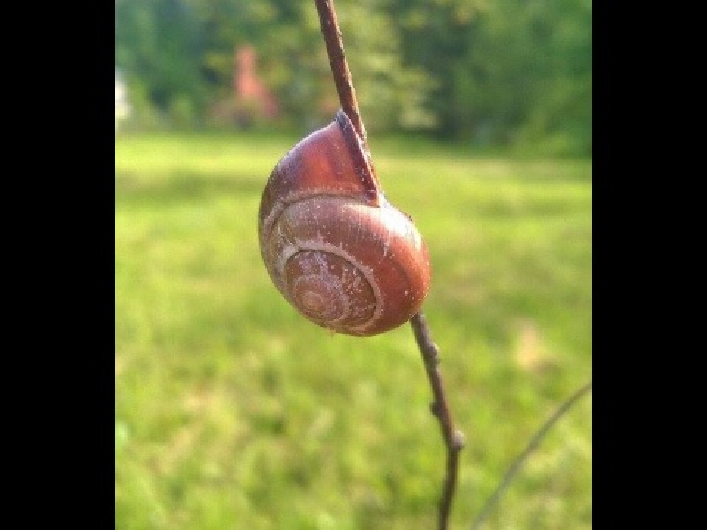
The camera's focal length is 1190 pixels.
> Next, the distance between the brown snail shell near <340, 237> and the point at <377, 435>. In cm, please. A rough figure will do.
around 5 centimetres
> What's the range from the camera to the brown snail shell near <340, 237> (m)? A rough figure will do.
around 0.11 metres
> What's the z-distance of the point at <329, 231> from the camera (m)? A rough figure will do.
around 0.11 metres
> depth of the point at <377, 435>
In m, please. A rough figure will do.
around 0.16 metres
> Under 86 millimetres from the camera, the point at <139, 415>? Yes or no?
no
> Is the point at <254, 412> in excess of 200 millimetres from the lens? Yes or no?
no
